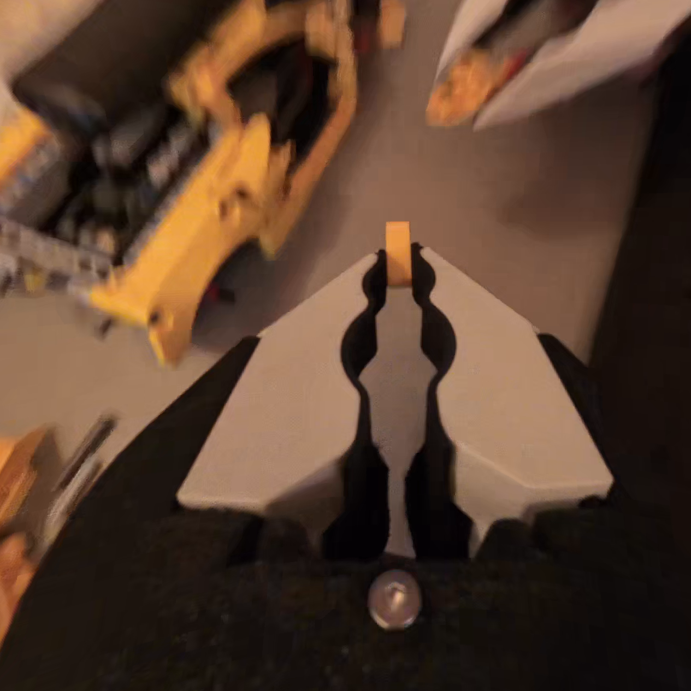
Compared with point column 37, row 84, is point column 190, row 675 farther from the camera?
nope

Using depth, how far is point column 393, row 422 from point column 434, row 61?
around 21.2 cm

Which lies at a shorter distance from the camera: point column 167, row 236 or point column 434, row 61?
point column 167, row 236

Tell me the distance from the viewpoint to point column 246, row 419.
around 8.1 cm

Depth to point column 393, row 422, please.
around 19.1 cm

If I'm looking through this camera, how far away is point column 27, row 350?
around 22.0 cm

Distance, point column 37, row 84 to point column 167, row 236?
around 6.0 cm

